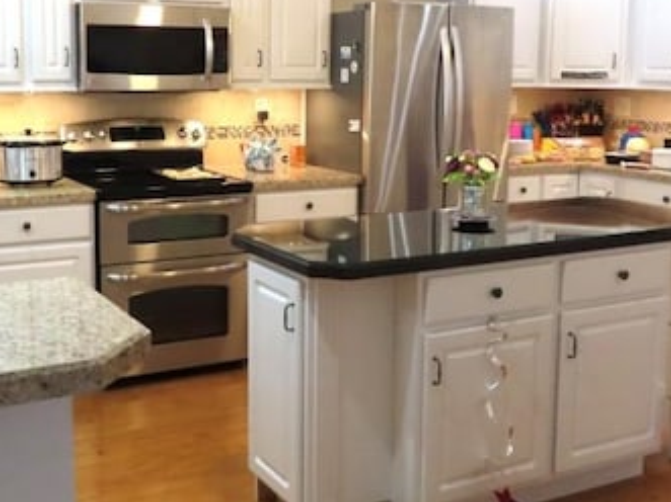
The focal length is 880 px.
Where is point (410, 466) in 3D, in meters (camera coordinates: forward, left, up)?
(2.72, -0.22, -0.64)

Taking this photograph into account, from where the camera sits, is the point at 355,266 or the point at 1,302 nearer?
the point at 1,302

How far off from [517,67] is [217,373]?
2.52 m

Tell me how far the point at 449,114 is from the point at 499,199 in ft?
2.12

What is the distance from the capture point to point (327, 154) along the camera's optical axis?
4711mm

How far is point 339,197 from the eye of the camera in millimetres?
4461

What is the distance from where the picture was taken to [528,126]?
18.1ft

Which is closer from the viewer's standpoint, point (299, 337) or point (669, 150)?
point (299, 337)

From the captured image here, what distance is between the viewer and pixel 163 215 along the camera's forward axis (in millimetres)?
3954

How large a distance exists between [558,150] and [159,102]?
247 centimetres

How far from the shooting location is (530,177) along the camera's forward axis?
16.7 ft

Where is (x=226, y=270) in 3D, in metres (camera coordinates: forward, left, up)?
(4.14, 0.52, -0.09)

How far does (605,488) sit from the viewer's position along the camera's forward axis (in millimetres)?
3217

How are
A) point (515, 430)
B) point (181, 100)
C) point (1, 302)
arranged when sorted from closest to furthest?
point (1, 302)
point (515, 430)
point (181, 100)

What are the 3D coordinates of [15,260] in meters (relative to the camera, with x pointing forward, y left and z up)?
(3.66, 1.35, -0.04)

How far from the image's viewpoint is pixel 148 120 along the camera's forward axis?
4.43 m

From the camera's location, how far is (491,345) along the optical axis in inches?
108

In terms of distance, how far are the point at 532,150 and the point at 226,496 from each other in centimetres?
316

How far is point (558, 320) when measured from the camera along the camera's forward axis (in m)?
2.89

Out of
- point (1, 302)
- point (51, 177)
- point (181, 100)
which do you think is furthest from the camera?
point (181, 100)

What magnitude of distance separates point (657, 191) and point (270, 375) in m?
2.85

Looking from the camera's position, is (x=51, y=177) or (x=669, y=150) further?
(x=669, y=150)

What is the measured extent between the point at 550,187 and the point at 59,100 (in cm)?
278
